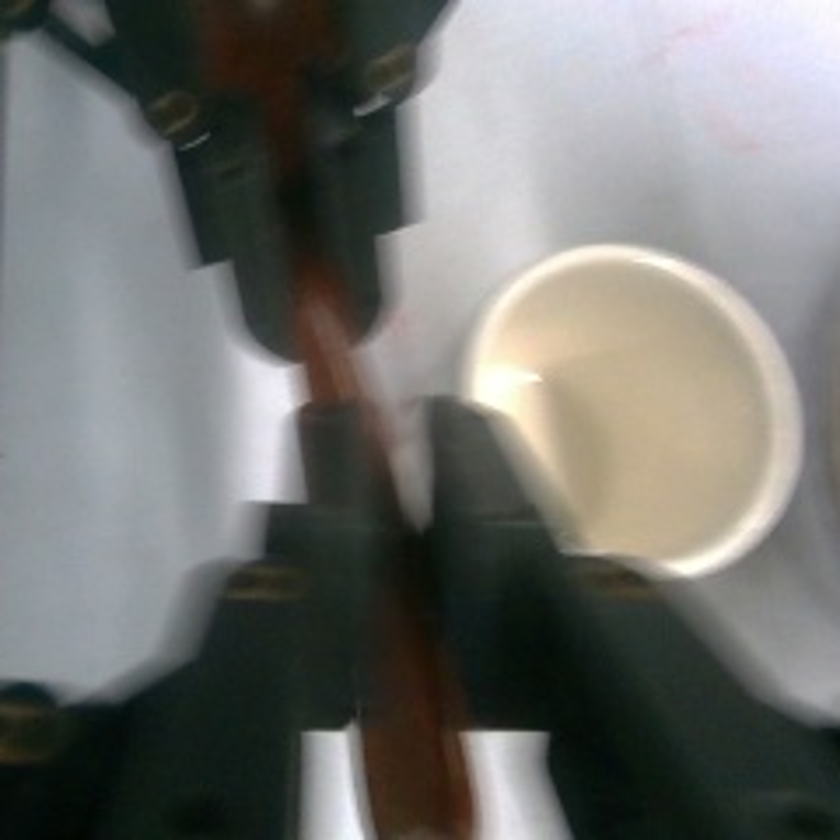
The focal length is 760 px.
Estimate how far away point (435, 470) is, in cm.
9.0
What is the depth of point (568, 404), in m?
0.196
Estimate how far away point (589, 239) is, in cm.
22.6
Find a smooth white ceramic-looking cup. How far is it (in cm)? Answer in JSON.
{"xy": [628, 362], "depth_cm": 17.2}
